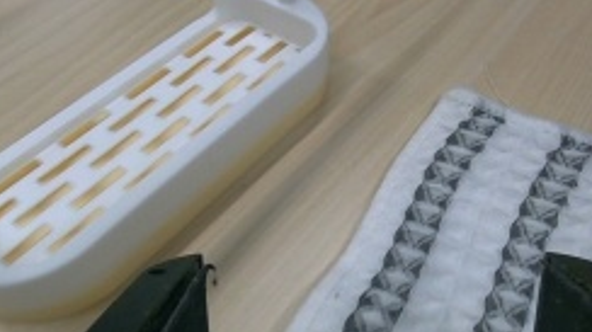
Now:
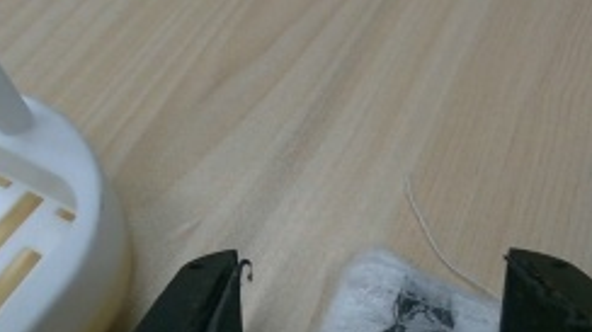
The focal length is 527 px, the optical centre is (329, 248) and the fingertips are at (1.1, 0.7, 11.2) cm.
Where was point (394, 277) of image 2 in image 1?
[473, 99]
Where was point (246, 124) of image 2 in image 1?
[393, 32]
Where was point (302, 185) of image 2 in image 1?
[423, 61]
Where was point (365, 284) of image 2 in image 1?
[456, 99]
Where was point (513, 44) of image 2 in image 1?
[564, 6]
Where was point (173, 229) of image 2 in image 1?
[349, 74]
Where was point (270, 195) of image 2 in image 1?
[404, 64]
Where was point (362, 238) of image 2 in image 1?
[456, 85]
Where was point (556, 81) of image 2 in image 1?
[590, 26]
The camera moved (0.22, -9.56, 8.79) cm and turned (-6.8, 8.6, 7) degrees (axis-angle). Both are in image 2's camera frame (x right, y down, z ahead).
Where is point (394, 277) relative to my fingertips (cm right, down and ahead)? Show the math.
Same point in image 1: (473, 99)
Lens distortion: small
Corrected for the turn = (473, 99) rotated by (6.8, -8.6, -7) degrees = (372, 22)
Parallax in y = 22 - 277 = -255 px
Pixels from centre = 22 - 248 = -226 px
Depth = (focal length * move down - pixels from centre * move ahead) / parallax = (527 * (-9.56) - (-226) * 8.79) / (-255) = (-5038.12 - (-1986.54)) / (-255) = -3051.58 / (-255) = 12.0 cm
Right of the camera = (x - centre x) * depth / focal length = (394 - 329) * 12.0 / 527 = 1.5 cm
Down from the camera = (y - centre y) * depth / focal length = (277 - 248) * 12.0 / 527 = 0.7 cm
From the fingertips = (right, down, depth) - fingertips = (1.5, 0.7, 12.0) - (1.1, 0.7, 11.2) = (0.4, 0.0, 0.8) cm
Between the fingers? maybe
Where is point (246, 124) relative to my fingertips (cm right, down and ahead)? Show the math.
Same point in image 1: (393, 32)
Lens distortion: small
Corrected for the turn = (393, 32) rotated by (6.8, -8.6, -7) degrees = (283, -46)
Parallax in y = -46 - 124 = -170 px
Pixels from centre = -46 - 248 = -294 px
Depth = (focal length * move down - pixels from centre * move ahead) / parallax = (527 * (-9.56) - (-294) * 8.79) / (-170) = (-5038.12 - (-2584.26)) / (-170) = -2453.86 / (-170) = 14.4 cm
Right of the camera = (x - centre x) * depth / focal length = (246 - 329) * 14.4 / 527 = -2.3 cm
Down from the camera = (y - centre y) * depth / focal length = (124 - 248) * 14.4 / 527 = -3.4 cm
From the fingertips = (right, down, depth) - fingertips = (-2.3, -3.4, 14.4) - (1.1, 0.7, 11.2) = (-3.4, -4.1, 3.2) cm
Between the fingers? no
